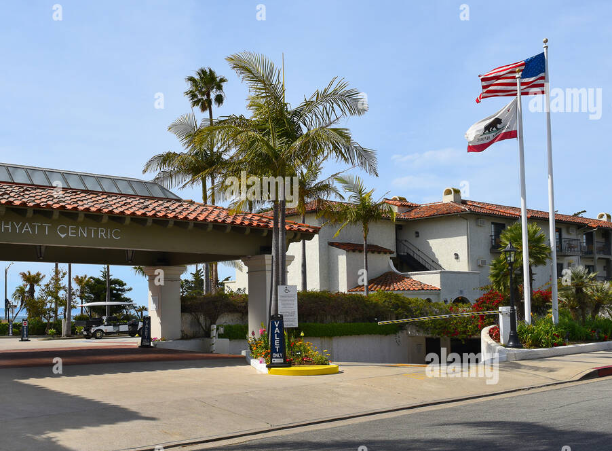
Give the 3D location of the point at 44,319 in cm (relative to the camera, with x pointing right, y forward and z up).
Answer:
(-2278, 5618, -819)

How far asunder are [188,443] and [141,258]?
1635 cm

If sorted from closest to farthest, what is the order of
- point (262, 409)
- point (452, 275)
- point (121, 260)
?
point (262, 409), point (121, 260), point (452, 275)

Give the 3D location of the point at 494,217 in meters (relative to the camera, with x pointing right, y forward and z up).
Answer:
(11.77, 42.32, 0.50)

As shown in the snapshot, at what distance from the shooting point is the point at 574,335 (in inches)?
840

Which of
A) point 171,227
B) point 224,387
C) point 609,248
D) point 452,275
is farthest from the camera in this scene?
point 609,248

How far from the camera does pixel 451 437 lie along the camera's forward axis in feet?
29.6

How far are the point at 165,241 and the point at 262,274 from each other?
3439 mm

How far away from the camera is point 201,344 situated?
82.1 ft

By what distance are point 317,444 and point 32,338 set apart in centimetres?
4112

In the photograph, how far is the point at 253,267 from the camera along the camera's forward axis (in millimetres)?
21193

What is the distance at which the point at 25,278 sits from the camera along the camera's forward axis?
65.7m

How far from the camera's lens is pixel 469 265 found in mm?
40135

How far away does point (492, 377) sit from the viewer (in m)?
16.0

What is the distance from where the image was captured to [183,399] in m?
12.3

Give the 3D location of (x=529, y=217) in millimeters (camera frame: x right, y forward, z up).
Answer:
(15148, 46027, 585)

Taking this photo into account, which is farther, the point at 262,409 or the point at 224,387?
the point at 224,387

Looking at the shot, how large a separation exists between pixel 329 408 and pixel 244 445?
10.9ft

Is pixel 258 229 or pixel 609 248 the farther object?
pixel 609 248

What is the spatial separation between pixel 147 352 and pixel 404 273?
20354 millimetres

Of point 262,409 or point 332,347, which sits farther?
point 332,347

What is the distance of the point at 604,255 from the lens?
168 feet

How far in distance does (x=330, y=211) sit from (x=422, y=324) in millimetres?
6461
